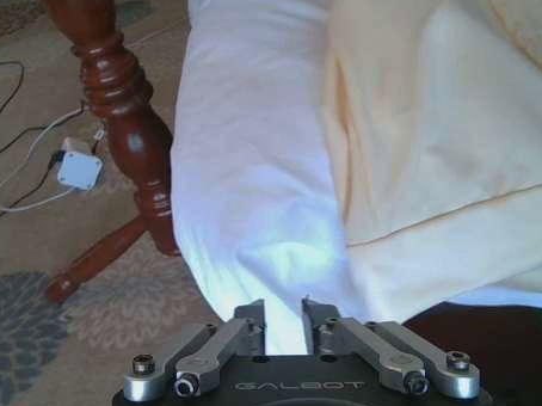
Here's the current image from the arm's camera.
Prompt: Estimate how far from the lens pixel (185, 244) is. [millimeters]
Response: 315

Prompt: Estimate how far from the lens pixel (143, 201) is. [millimeters]
Response: 855

Prompt: Estimate how far from the lens pixel (276, 61) is. [millimeters]
Response: 340

Prompt: Estimate how far from the lens pixel (38, 189) is. [millimeters]
Response: 1365

Prompt: Estimate how far from the lens pixel (19, 294) is. [millimeters]
Response: 1074

Prompt: Estimate how far from the lens pixel (24, 327) is. [millimeters]
Response: 1002

Prompt: If I'm looking through this camera, how far away is pixel (2, 258)? [millimeters]
Response: 1172

Prompt: Tell me how far it is between pixel (2, 258) and pixel (185, 244). [millimeters]
Response: 1066

